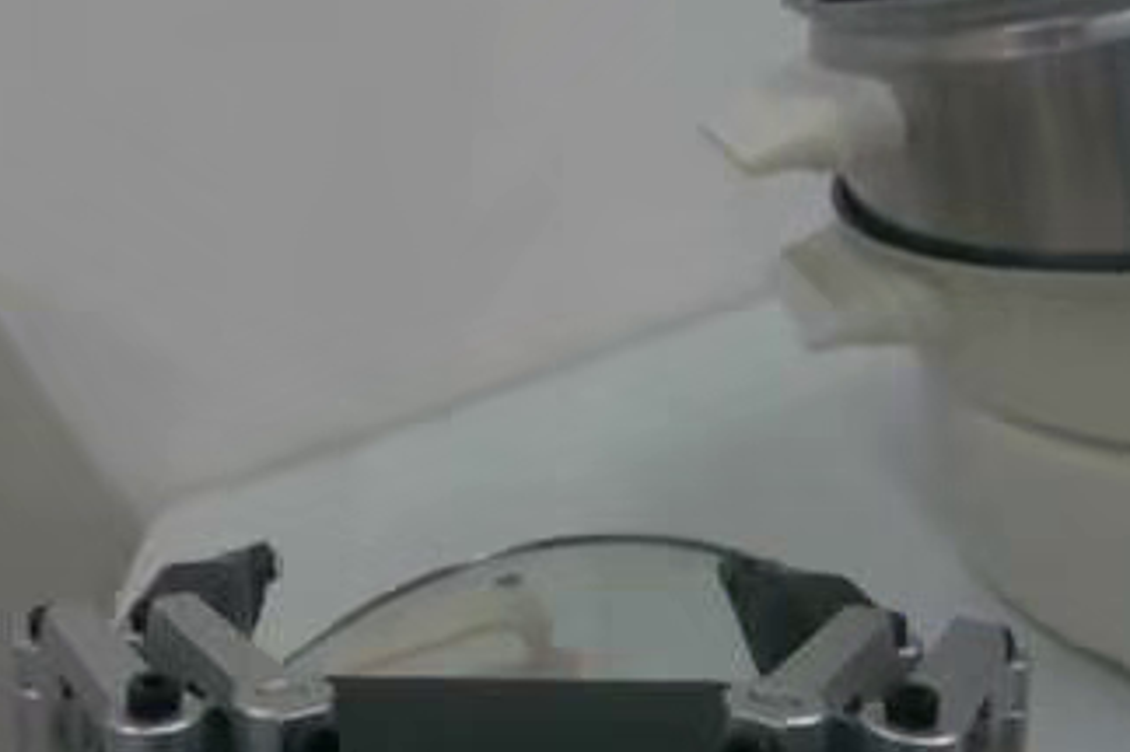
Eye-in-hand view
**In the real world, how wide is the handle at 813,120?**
I'd say 5.9 cm.

